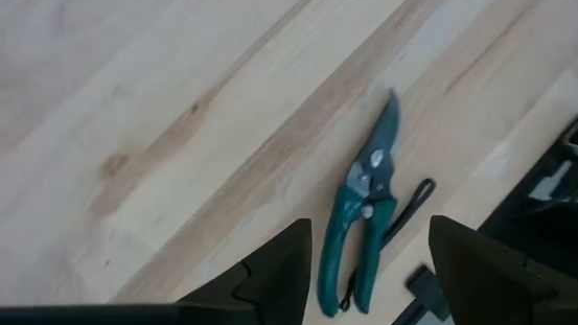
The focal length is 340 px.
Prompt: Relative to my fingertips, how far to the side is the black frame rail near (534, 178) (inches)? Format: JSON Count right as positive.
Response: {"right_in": 6.7}

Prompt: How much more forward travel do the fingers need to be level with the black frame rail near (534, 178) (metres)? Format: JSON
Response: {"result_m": 0.190}

